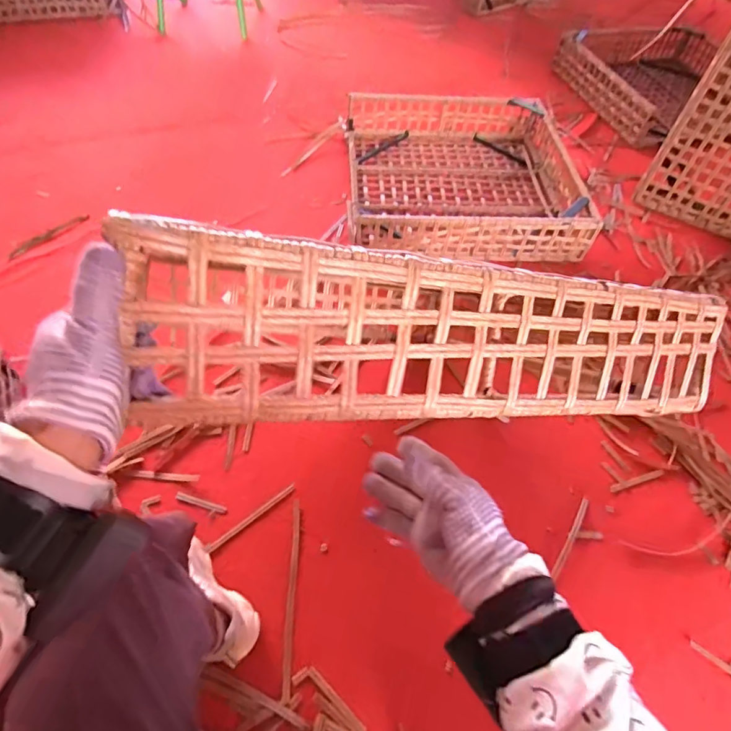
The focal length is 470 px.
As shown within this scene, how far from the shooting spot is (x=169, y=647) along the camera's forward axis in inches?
16.19

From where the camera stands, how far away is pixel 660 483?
0.959 meters

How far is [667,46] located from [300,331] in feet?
8.571

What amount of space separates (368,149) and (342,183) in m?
0.239

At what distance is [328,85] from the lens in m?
1.804

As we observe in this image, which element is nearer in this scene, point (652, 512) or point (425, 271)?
point (425, 271)

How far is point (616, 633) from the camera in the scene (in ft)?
2.551

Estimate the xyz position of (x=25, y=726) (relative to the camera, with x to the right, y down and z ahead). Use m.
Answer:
(-0.243, 0.259, 0.336)

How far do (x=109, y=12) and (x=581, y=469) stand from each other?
264.2cm

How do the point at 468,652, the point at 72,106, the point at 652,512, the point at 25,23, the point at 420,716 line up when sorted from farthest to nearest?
the point at 25,23, the point at 72,106, the point at 652,512, the point at 420,716, the point at 468,652

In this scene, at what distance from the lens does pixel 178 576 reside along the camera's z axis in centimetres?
47.5

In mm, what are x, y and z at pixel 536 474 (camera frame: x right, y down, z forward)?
(353, 226, 973)

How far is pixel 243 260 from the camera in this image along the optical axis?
314 millimetres

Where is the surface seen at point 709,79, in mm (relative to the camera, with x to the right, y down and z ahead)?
(878, -731, 1201)

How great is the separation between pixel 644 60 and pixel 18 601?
9.205ft

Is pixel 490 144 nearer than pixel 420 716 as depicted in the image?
No

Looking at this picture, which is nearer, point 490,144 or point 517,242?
point 517,242

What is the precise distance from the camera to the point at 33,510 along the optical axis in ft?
0.777

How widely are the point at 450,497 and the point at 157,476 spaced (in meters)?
0.736

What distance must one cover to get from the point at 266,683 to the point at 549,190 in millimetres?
1492

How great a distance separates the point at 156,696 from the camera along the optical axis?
0.374 metres

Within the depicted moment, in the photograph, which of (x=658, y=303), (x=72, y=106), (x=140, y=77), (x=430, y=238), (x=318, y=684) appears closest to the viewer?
(x=658, y=303)

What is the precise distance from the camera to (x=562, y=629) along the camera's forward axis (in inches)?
11.84
